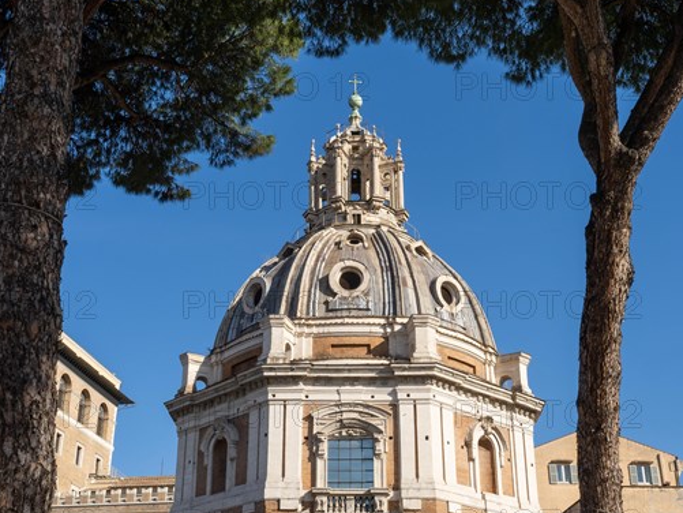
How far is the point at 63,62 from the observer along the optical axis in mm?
7720

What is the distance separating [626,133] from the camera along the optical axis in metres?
9.77

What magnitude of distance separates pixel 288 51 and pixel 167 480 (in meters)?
29.4

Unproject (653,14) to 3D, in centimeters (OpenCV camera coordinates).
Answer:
(389, -302, 1221)

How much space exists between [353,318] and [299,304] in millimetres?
1931

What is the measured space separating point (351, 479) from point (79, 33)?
2104 cm

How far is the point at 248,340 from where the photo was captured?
30.6 metres

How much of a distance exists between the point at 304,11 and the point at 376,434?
675 inches

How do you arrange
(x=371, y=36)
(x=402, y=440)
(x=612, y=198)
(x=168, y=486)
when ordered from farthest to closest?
(x=168, y=486) > (x=402, y=440) > (x=371, y=36) > (x=612, y=198)

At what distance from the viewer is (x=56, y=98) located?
7.58 meters

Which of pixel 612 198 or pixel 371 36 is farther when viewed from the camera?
pixel 371 36

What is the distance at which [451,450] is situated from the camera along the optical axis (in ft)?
90.8

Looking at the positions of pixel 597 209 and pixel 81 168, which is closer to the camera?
pixel 597 209

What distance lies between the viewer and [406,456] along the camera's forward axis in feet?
89.2

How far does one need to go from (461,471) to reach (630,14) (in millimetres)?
19208

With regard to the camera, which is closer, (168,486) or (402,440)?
(402,440)

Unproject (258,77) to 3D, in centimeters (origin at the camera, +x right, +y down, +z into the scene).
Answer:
(-120, -258, 1394)

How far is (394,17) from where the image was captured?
12.3 m

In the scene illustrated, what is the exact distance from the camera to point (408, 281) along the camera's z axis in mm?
31811

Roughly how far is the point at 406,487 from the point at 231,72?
16406mm

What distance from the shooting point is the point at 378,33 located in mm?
12432

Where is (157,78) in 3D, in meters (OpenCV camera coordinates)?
(-2.52, -2.44, 13.22)

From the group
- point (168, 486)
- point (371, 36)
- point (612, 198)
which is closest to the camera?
point (612, 198)
